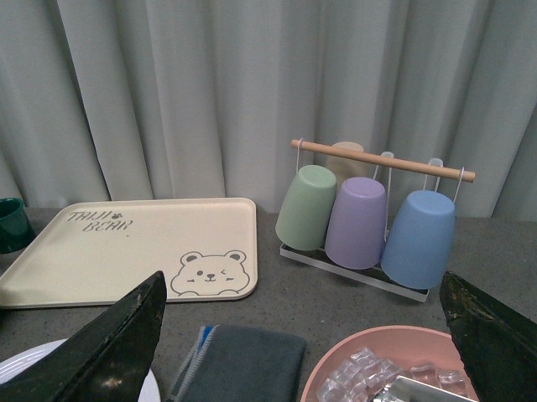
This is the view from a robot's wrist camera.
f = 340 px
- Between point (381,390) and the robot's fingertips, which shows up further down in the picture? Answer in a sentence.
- In the picture, point (381,390) appears further down.
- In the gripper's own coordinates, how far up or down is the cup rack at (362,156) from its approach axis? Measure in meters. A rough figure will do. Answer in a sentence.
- The up/down offset of the cup rack at (362,156) from the tool axis, in the end effector's frame, is 0.11 meters down.
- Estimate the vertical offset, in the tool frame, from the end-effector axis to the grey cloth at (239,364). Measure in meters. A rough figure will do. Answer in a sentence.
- The up/down offset of the grey cloth at (239,364) from the tool axis, in the gripper frame, is 0.26 meters down.
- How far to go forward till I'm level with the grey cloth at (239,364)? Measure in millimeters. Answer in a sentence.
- The gripper's remaining advance to be level with the grey cloth at (239,364) is 152 millimeters.
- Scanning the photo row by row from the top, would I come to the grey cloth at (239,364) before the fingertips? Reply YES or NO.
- NO.
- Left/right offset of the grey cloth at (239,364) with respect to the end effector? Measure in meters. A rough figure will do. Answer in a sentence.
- The side-to-side move that centers the gripper on the grey cloth at (239,364) is 0.04 meters left.
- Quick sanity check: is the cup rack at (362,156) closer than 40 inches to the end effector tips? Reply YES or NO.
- YES.
